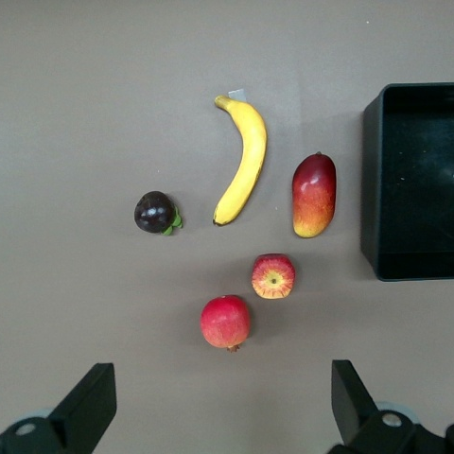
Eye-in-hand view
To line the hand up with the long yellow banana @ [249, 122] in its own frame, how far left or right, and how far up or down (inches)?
0.4 right, 7.3 up
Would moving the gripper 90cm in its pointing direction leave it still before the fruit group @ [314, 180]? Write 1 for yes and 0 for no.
0
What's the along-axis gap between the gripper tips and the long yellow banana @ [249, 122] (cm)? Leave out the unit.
37.6
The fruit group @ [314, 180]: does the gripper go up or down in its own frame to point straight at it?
up
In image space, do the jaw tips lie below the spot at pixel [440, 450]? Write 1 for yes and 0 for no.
0
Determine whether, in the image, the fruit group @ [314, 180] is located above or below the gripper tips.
above
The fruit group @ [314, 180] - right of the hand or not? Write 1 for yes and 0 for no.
1
